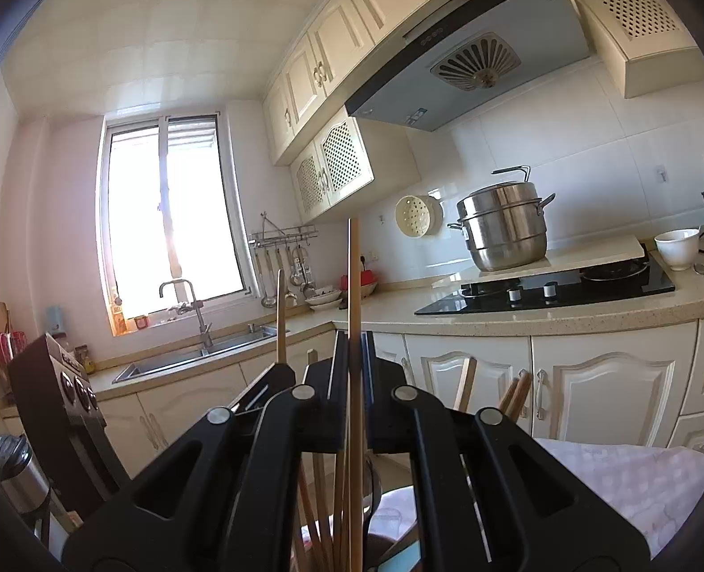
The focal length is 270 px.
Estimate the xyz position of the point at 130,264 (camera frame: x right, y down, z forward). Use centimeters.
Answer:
(-129.5, -10.4, 121.9)

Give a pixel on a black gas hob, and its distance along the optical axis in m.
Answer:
(549,289), 0.530 m

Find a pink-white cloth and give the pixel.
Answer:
(620, 481)

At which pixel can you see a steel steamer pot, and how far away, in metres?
(505, 226), 0.694 metres

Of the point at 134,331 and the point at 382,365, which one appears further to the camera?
the point at 134,331

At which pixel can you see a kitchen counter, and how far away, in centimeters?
[553, 313], 47.1 centimeters

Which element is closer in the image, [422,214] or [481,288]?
[481,288]

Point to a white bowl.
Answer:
(677,248)

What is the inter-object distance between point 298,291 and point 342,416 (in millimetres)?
1659

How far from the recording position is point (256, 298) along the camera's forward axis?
1.578 metres

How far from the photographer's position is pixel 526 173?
0.714 meters

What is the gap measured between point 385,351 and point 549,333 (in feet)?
1.883

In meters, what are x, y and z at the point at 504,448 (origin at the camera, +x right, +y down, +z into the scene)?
(0.039, 0.043, 0.054)

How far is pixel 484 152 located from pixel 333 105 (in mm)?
752

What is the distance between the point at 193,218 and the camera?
4.872 ft

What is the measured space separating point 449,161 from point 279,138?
106.3 cm

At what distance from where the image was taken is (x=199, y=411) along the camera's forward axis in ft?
2.698

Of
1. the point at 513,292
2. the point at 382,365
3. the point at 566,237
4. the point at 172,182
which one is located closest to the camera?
the point at 382,365

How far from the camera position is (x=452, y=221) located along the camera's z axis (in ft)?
4.050

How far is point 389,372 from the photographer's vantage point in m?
0.095

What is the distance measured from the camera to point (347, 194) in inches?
52.30

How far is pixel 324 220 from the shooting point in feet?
5.772
